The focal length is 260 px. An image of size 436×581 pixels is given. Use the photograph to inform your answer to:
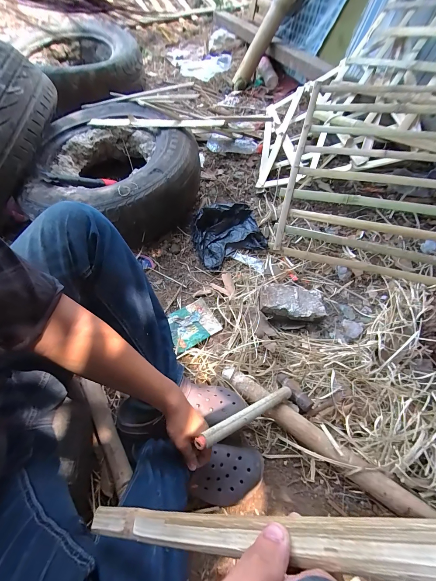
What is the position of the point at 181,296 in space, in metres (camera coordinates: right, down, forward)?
(-0.108, 0.018, 0.769)

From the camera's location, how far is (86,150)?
0.936 metres

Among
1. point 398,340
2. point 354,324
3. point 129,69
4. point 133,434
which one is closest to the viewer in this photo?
point 133,434

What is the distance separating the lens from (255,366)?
65.4 centimetres

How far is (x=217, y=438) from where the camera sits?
427mm

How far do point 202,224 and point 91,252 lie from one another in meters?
0.501

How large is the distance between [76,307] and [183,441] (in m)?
0.279

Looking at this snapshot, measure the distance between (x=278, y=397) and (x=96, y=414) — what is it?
1.333 ft

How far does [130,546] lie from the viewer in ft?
0.921

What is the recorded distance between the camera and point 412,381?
594mm

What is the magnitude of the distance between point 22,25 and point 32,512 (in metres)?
2.482

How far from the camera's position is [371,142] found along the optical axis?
0.842 meters

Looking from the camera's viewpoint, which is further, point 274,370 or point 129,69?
point 129,69

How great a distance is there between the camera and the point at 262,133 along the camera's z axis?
3.888 ft

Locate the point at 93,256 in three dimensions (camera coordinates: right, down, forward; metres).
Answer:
(-0.209, -0.057, 0.431)

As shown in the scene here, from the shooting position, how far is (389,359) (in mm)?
595

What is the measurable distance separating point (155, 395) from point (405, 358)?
0.589 m

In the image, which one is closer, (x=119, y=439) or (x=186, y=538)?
(x=186, y=538)

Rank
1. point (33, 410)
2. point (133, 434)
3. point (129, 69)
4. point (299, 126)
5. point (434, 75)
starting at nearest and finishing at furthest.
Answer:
point (33, 410), point (133, 434), point (434, 75), point (299, 126), point (129, 69)

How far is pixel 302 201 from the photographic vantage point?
92.9 centimetres

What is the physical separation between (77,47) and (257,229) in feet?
5.628

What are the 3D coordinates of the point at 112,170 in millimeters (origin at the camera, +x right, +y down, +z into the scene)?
(-374, -428, 915)

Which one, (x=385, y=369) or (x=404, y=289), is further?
(x=404, y=289)
